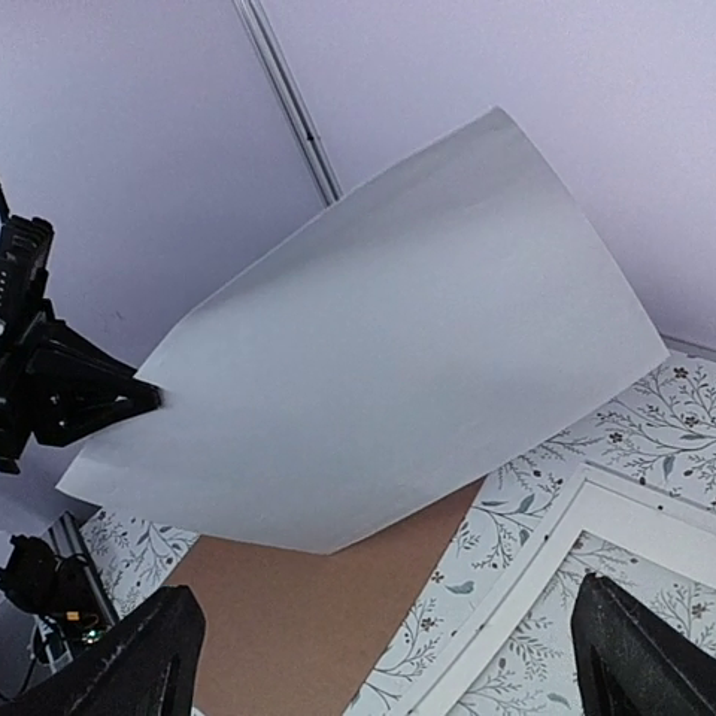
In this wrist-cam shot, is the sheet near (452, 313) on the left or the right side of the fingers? Right.
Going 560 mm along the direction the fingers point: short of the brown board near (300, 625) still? No.
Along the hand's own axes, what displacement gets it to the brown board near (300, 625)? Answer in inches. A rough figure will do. Left 3 in, down 14 in, forward 10 in.
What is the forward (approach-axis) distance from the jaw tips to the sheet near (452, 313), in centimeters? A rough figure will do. About 19 cm.
